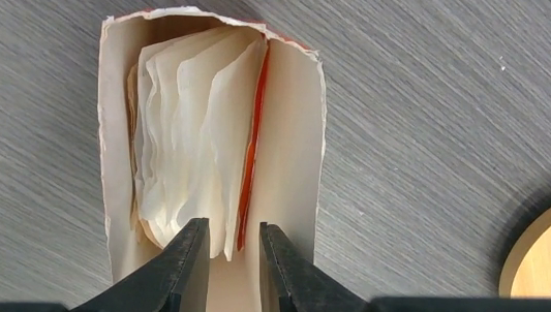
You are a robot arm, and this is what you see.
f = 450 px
point (90, 174) range from camera: 242 millimeters
estimated depth of point (225, 121): 144 millimeters
which nearer point (415, 241) vs point (190, 258): point (190, 258)
depth of point (66, 168): 238 millimeters
point (193, 116) camera depth: 135 millimeters
